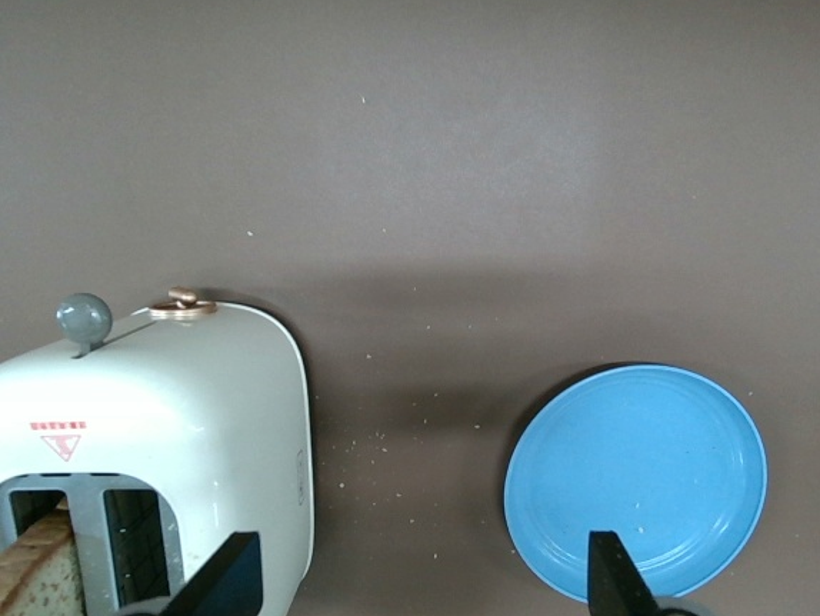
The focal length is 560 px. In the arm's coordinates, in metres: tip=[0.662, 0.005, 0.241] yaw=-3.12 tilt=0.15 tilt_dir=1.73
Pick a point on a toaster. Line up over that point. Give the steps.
Toaster: pixel (157, 456)
Going straight down, the gripper lands at: (440, 338)
Offset right in the image ≈ -0.125 m
Offset up in the image ≈ -0.010 m
Image right, in the arm's axes = (cos(yaw), sin(yaw)) = (cos(-3.12), sin(-3.12)) = (-1.000, -0.022)
Image up, in the arm's axes = (-sin(yaw), cos(yaw)) = (0.022, -1.000)
Move = offset right × image right + offset up × image up = -0.125 × (-1.000, -0.022) + (-0.010) × (0.022, -1.000) = (0.125, 0.013) m
New position = tip + move = (0.662, 0.005) + (0.125, 0.013) = (0.787, 0.018) m
Distance to move = √(0.125² + 0.013²) = 0.126 m
Lined up before the move (within 0.02 m)? 0.126 ≥ 0.02, so no
